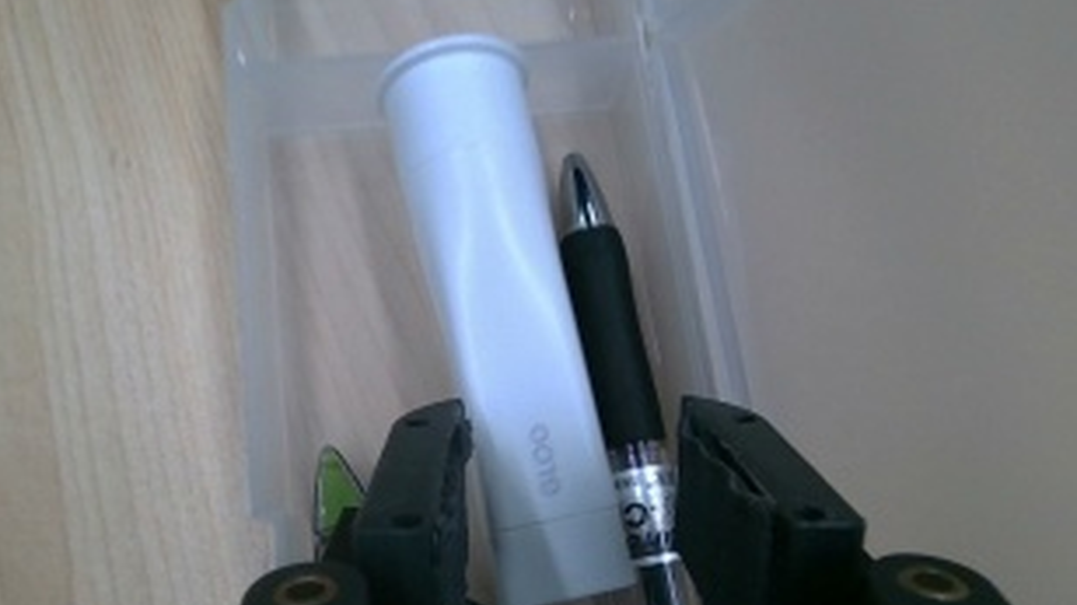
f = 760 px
[request] How far does the white tube near <470, 176> extend at its longest, in centimetres? Number only.
[reply] 8.9
[request] Estimate the camera's range to the white tube near <470, 176>. Report lengths in centimetres. Number only.
[reply] 11.9
[request] Not the length, the width: how wide is the white tube near <470, 176>, in centimetres? Number only.
[reply] 1.9
